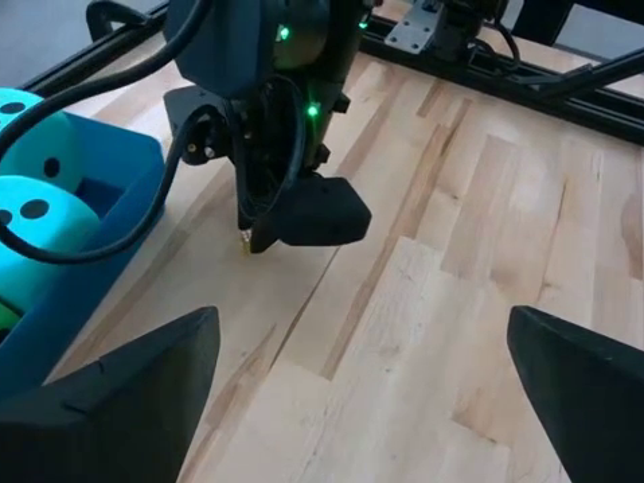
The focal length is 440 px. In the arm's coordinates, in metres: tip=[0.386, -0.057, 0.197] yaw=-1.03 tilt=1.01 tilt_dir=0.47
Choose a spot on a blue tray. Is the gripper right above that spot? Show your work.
Blue tray: pixel (129, 202)
Where the gripper would land: (308, 477)
Error right in the image ≈ -0.143 m
Error up in the image ≈ 0.175 m
Image right, in the arm's axes = (cos(yaw), sin(yaw)) = (cos(-1.03), sin(-1.03)) = (0.515, -0.857)
Image up, in the arm's axes = (-sin(yaw), cos(yaw)) = (0.857, 0.515)
Move = error right * image right + error up * image up = -0.143 * (0.515, -0.857) + 0.175 * (0.857, 0.515) = (0.076, 0.213) m
New position = tip + move = (0.386, -0.057) + (0.076, 0.213) = (0.462, 0.156) m
Length of the move = sqrt(0.076^2 + 0.213^2) = 0.226 m
Lined up (within 0.02 m)? 0.226 >= 0.02, so no
